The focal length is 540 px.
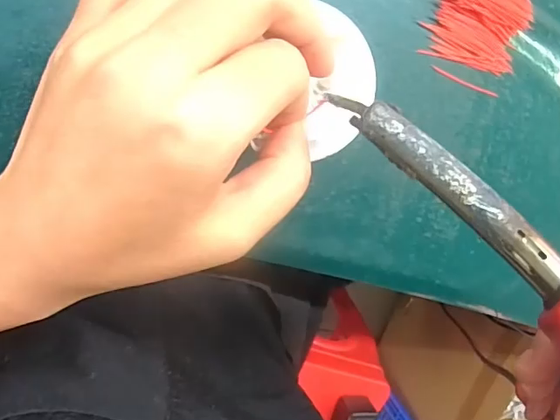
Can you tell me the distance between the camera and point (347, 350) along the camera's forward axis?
890 mm

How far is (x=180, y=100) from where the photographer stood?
0.127 meters

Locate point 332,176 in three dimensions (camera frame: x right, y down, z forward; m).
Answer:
(0.030, -0.019, 0.302)

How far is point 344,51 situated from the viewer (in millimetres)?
210

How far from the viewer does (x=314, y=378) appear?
84.5 centimetres

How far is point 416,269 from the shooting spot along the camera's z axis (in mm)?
339

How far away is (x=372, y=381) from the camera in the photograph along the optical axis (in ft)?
2.741

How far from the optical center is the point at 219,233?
16.1cm

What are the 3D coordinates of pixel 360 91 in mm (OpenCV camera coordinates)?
(34, -50, 218)

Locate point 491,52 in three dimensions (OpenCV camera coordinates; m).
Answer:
(0.133, -0.101, 0.306)

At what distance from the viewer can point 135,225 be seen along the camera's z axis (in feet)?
0.462

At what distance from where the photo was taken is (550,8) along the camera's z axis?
0.312 m
